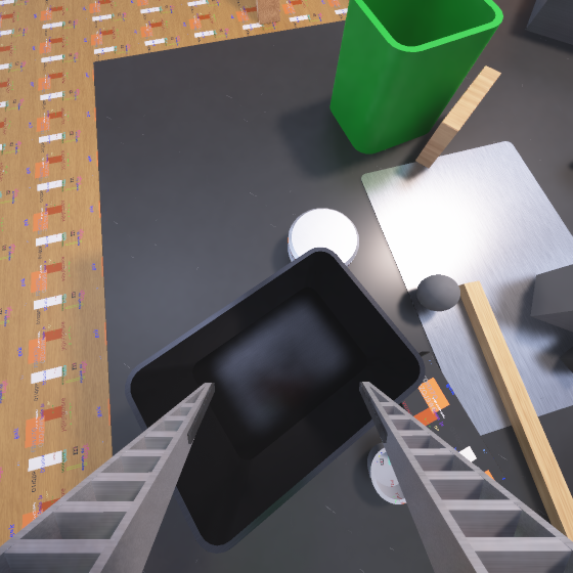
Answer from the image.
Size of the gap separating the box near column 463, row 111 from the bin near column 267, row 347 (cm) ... 24.6
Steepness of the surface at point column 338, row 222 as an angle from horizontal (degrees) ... 0
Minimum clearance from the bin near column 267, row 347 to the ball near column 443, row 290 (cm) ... 8.3
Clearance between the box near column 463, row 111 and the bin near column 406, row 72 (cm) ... 1.0
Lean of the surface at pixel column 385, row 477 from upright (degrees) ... 89
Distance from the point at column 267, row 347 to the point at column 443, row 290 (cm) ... 20.3
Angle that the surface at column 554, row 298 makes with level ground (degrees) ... 90
